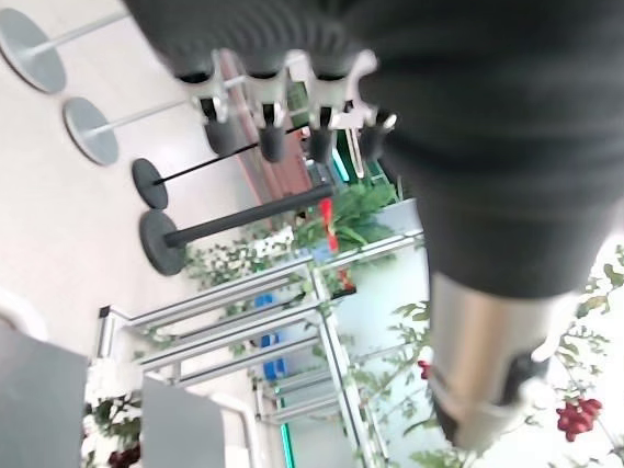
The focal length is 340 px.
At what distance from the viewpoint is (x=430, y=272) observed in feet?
0.285

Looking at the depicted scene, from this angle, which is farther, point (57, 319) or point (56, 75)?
point (56, 75)

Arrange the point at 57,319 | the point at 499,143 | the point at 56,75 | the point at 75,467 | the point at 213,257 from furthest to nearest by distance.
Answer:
the point at 213,257 > the point at 56,75 > the point at 57,319 > the point at 75,467 > the point at 499,143

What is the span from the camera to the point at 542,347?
0.275 feet

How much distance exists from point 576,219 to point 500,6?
0.039 metres

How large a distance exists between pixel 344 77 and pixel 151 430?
0.511m

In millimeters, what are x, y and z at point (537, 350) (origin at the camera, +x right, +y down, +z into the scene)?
(56, 29, 84)

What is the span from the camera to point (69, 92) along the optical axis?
52.98 inches

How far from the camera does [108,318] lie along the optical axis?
0.961 metres

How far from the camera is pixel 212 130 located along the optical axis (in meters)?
0.163

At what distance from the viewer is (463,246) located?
75mm

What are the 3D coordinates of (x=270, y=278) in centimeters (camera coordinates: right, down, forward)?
(-13.7, 14.9, 111.7)

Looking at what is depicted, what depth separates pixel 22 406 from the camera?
0.313m

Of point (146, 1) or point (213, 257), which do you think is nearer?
point (146, 1)

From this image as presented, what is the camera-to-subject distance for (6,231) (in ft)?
2.759

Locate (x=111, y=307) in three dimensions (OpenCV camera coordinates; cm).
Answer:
(-58.5, 21.6, 99.8)

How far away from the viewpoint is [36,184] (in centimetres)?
99.9

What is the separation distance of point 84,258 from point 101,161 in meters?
0.451

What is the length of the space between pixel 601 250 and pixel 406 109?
50 mm

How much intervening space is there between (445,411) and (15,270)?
1038mm

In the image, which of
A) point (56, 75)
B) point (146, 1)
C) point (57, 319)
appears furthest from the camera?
point (56, 75)

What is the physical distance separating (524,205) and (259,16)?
0.242 feet

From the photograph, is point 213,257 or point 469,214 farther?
point 213,257
